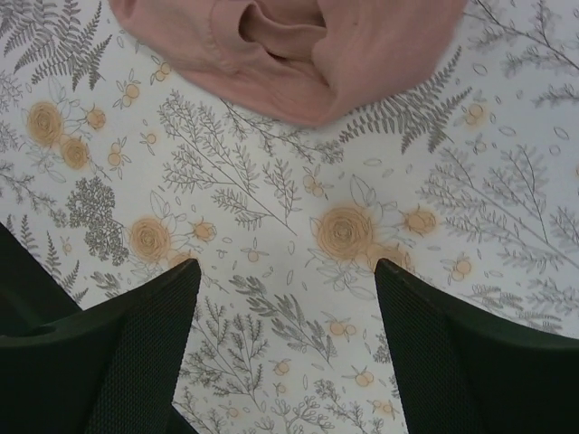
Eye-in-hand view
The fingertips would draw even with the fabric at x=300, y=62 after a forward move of 17.0 centimetres.
